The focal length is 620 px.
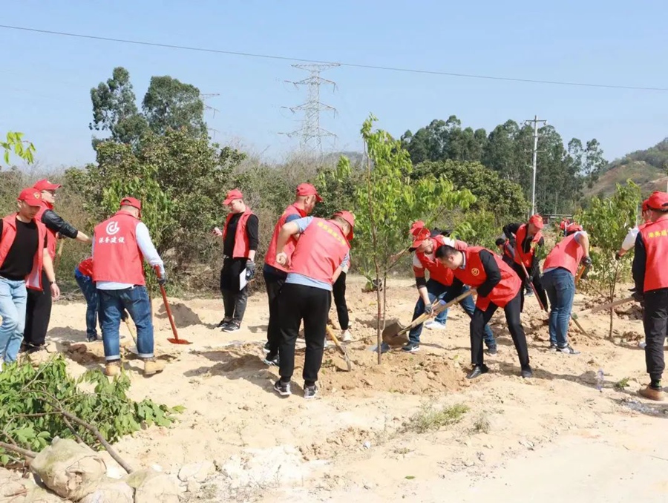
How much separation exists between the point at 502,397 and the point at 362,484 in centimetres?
215

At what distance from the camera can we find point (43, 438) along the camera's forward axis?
432 centimetres

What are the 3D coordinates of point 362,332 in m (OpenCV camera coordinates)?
(0.40, 1.13, 8.68)

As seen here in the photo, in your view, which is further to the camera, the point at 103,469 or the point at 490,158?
the point at 490,158

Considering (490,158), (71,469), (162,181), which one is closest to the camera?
(71,469)

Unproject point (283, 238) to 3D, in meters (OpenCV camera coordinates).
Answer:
(-0.42, -0.11, 5.27)

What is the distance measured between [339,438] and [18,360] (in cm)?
329

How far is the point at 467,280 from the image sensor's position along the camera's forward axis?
6.31 meters

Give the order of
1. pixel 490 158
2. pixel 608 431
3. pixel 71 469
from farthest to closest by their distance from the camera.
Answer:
pixel 490 158 > pixel 608 431 > pixel 71 469

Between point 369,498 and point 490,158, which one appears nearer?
point 369,498

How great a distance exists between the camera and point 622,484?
4.00 metres

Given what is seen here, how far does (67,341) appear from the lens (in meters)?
7.48

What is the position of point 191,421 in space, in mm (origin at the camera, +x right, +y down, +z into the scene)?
(-1172, 1404, 5129)

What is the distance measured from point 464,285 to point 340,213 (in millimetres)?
2440

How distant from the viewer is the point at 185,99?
31.2m

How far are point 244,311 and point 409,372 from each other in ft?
11.6

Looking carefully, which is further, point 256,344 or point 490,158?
point 490,158

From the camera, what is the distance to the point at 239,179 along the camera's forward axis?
1230 centimetres

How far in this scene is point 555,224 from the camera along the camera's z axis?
10.1 m

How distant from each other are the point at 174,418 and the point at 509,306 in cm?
341

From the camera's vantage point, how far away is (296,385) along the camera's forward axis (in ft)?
19.3

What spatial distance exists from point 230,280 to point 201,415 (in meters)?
3.26

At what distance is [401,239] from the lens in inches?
257
